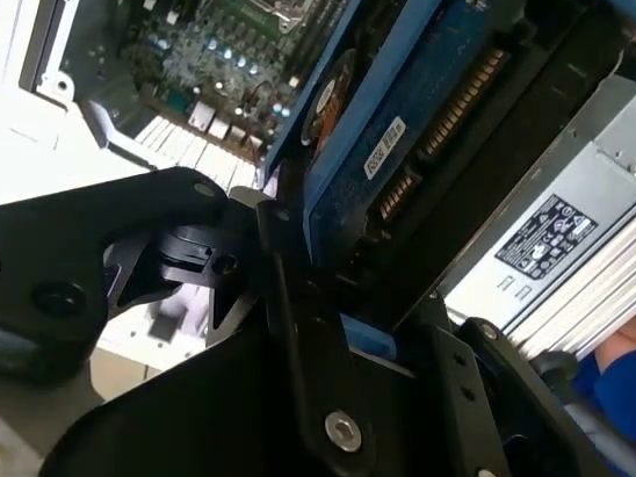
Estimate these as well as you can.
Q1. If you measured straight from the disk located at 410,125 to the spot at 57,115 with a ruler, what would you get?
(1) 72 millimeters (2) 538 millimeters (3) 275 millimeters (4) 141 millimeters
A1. 3

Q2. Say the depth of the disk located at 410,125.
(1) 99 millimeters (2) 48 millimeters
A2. 1

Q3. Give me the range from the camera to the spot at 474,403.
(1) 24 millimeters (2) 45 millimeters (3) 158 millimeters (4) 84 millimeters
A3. 4

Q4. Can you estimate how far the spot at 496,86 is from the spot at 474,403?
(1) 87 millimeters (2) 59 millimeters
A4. 2

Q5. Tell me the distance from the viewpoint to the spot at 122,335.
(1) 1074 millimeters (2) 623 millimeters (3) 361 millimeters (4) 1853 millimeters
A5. 2

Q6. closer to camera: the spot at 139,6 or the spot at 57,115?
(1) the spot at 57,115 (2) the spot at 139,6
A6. 1

